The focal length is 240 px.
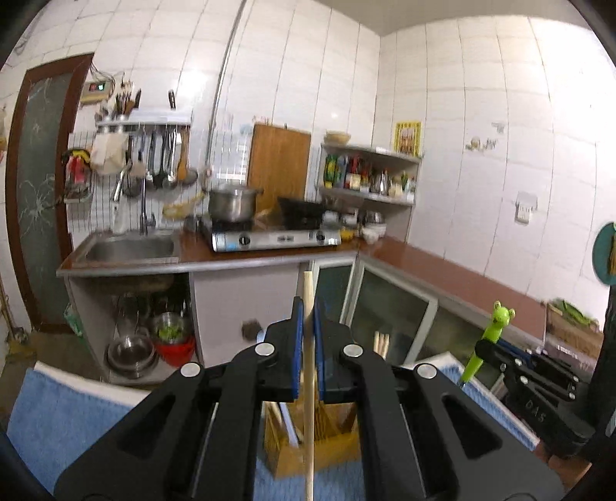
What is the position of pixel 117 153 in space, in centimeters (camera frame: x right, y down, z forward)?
(-97.0, -47.2, 85.1)

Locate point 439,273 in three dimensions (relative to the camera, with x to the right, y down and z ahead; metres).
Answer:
(0.712, 0.149, 1.140)

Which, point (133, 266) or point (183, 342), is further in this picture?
point (183, 342)

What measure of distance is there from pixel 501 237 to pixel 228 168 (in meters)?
1.74

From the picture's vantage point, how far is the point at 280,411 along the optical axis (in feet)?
0.78

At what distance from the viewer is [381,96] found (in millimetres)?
1744

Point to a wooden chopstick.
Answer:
[309, 385]

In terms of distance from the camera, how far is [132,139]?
951mm

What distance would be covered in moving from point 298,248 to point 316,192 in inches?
28.24

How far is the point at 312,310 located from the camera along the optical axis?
116mm

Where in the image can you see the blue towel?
(58, 416)

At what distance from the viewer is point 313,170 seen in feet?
5.56

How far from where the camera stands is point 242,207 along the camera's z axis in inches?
43.14

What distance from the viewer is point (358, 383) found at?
6.6 cm

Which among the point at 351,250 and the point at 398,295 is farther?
the point at 351,250

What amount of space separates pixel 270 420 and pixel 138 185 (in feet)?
4.36

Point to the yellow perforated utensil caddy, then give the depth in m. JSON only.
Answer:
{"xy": [331, 443], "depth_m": 0.196}

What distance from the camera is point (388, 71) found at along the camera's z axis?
1.63 metres

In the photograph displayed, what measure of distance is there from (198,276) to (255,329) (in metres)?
0.47

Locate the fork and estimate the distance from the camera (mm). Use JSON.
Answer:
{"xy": [489, 335], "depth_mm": 153}

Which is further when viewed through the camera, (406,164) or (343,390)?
(406,164)
